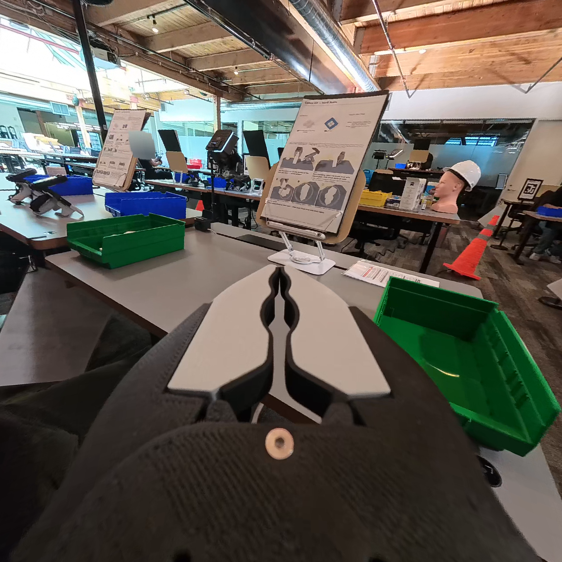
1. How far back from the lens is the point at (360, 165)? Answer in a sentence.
Its depth is about 688 mm.
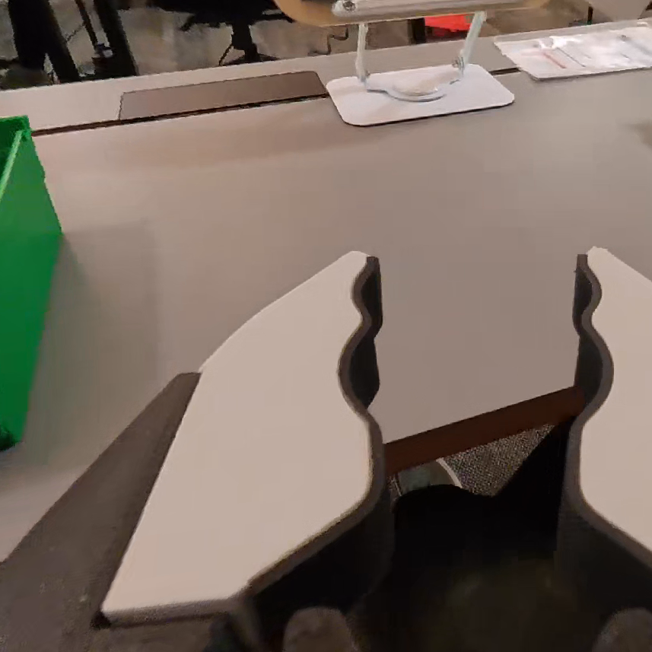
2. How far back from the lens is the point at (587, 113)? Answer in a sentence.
Its depth is about 700 mm.
